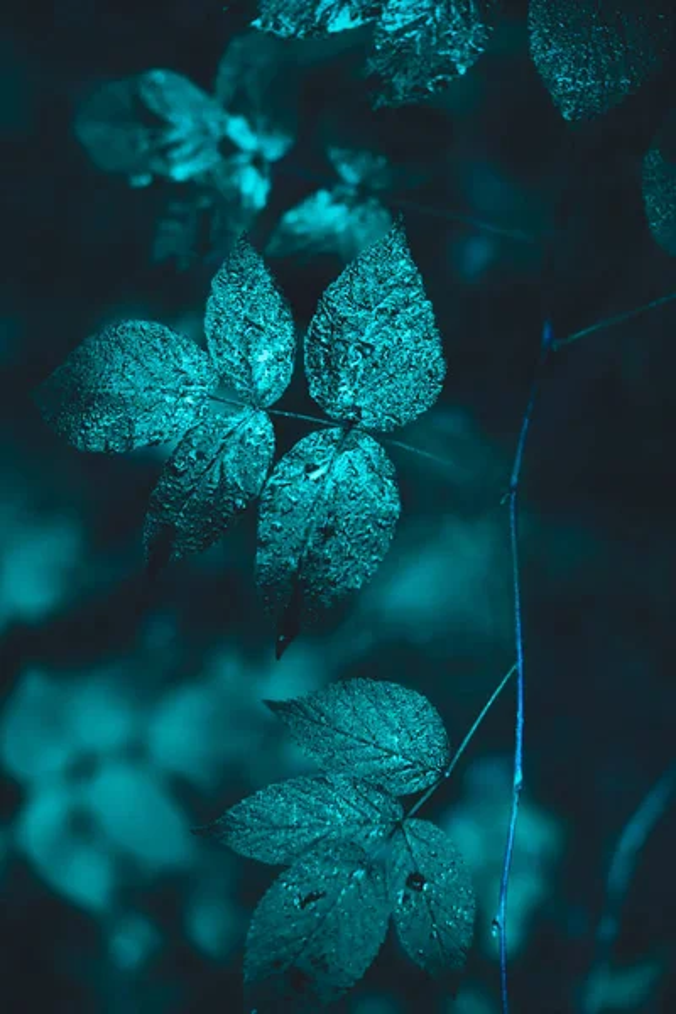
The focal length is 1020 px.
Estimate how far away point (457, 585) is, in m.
0.434
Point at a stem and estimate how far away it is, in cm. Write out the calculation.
Pixel: (519, 656)
Endpoints: (504, 1011), (545, 327)
Span in pixels = sqrt((545 - 504)^2 + (1011 - 327)^2) = 685 px
True span ≈ 25.9 cm
Distance = focal length * true span / span in pixels = 1020 * 25.9 / 685 = 38.6 cm
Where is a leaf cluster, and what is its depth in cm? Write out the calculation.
Pixel: (352, 849)
Endpoints: (328, 1001), (376, 683)
Span in pixels = sqrt((376 - 328)^2 + (1001 - 683)^2) = 322 px
True span ≈ 11.1 cm
Distance = focal length * true span / span in pixels = 1020 * 11.1 / 322 = 35.2 cm
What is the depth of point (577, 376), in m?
0.431
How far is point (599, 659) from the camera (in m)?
0.425
